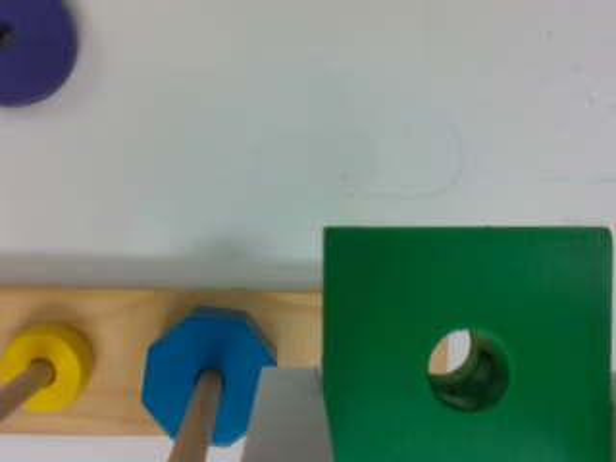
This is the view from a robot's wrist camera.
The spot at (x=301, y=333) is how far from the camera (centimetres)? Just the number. 34.8
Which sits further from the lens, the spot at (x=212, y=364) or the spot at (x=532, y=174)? spot at (x=532, y=174)
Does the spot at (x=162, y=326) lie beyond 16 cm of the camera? yes
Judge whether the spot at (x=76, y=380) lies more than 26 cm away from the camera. yes
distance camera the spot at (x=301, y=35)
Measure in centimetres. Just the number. 35.7
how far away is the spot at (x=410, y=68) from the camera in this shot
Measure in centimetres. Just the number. 36.2
